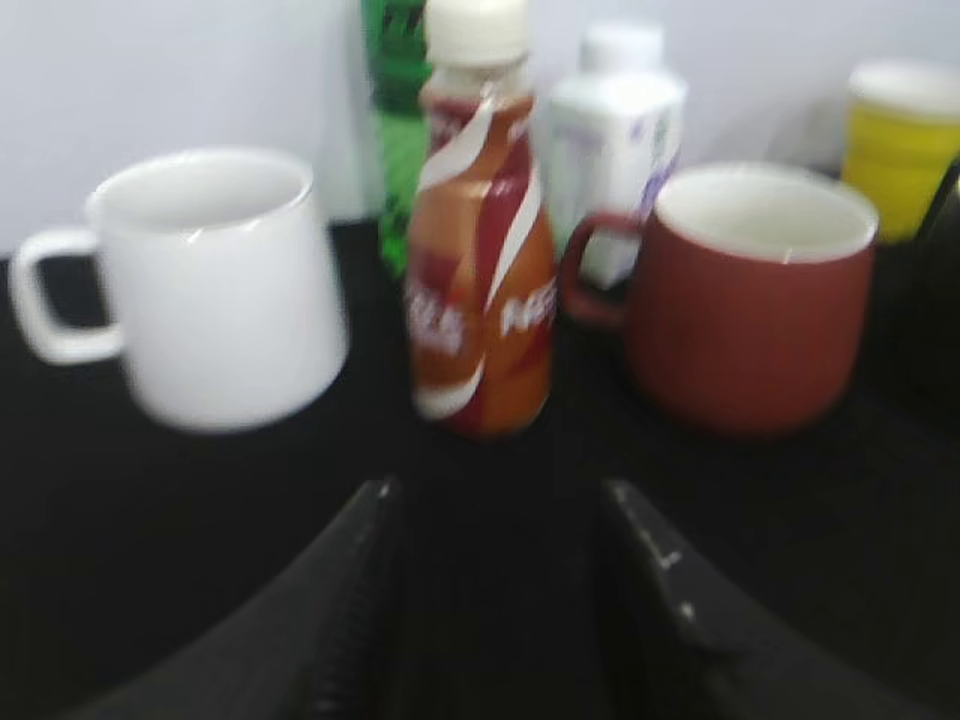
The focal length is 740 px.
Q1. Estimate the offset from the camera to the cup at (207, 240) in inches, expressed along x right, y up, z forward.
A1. -3.7, 1.3, 9.9

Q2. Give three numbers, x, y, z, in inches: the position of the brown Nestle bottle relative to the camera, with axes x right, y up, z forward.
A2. 0.0, 0.8, 9.7

